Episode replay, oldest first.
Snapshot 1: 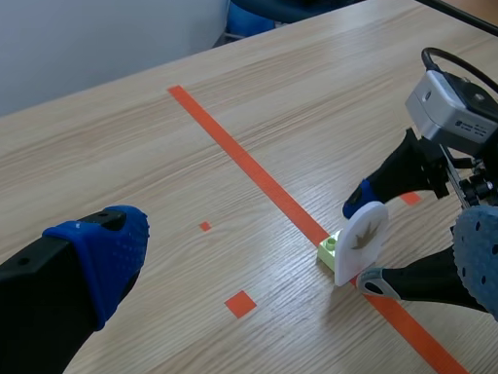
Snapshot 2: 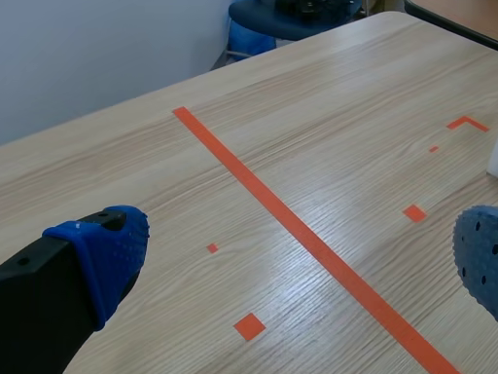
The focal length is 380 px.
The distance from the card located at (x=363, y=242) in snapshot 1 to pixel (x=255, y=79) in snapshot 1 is 33.9 centimeters.
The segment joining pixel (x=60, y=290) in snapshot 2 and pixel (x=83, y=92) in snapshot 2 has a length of 119.7 centimeters.
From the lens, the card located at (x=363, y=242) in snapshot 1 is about 29.4 centimeters away.
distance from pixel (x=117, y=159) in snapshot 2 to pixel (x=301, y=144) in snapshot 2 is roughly 22.8 centimeters
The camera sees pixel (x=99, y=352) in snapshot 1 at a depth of 29.8 centimeters.
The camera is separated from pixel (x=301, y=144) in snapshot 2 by 48.9 centimeters.
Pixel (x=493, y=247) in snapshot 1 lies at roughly 8.9 centimeters from the camera.
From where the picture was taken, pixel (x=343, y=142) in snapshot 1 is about 46.3 centimeters away.
